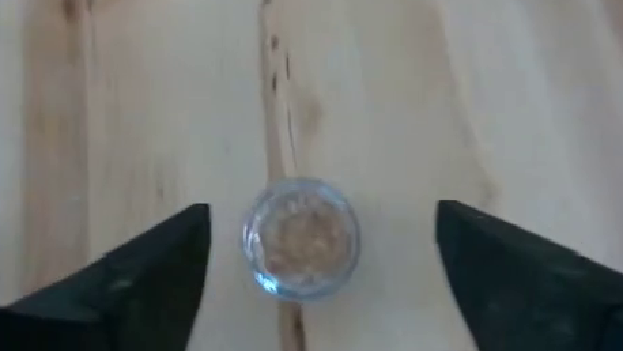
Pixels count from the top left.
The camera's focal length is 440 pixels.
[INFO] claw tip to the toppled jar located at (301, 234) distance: 3.6 inches
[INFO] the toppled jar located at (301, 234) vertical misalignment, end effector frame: down: 2.0 inches
